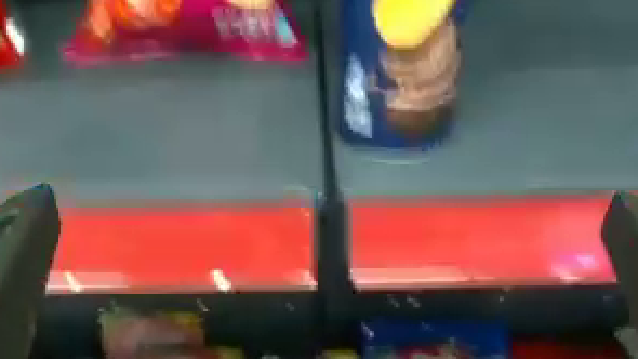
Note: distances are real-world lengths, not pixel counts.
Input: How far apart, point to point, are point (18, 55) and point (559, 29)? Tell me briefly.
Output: Just about 391 mm.
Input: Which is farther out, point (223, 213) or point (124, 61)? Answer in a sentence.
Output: My answer is point (124, 61).
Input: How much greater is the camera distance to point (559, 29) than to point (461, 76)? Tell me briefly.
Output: By about 73 mm.
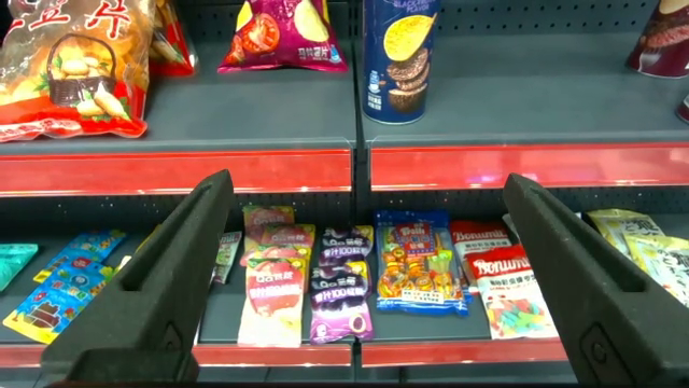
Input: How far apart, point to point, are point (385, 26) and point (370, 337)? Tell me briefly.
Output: Just about 500 mm.
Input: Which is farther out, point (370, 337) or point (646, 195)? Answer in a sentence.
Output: My answer is point (646, 195).
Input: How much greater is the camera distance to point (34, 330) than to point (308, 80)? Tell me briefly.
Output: By about 265 mm.
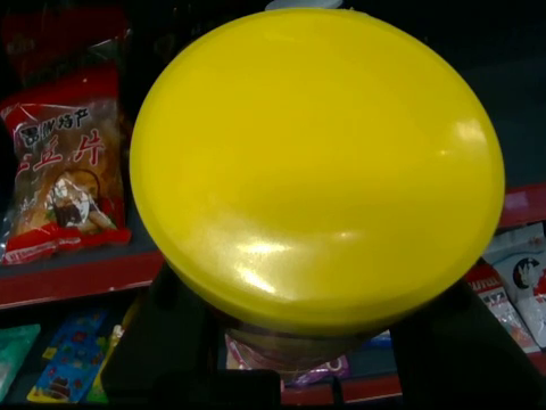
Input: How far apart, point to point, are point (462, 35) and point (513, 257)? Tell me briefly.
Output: Just about 438 mm.
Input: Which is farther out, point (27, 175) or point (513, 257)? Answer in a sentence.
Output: My answer is point (513, 257).
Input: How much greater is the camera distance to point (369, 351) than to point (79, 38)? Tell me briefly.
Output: By about 138 mm.
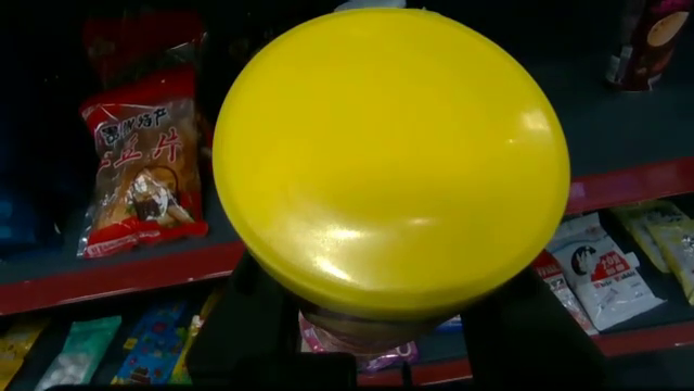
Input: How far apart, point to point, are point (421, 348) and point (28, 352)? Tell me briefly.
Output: Just about 1008 mm.
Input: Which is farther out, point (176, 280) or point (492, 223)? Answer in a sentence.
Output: My answer is point (176, 280).
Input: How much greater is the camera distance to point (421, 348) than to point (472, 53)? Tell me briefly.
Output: By about 620 mm.
